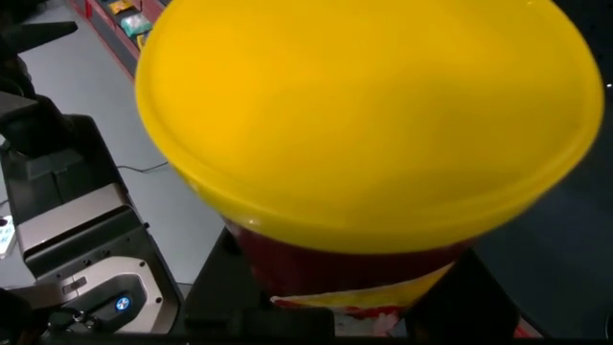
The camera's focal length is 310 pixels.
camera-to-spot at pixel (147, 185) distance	1.435 metres
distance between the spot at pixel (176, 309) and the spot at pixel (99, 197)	0.235 metres
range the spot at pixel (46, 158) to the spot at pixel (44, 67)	1.754 metres
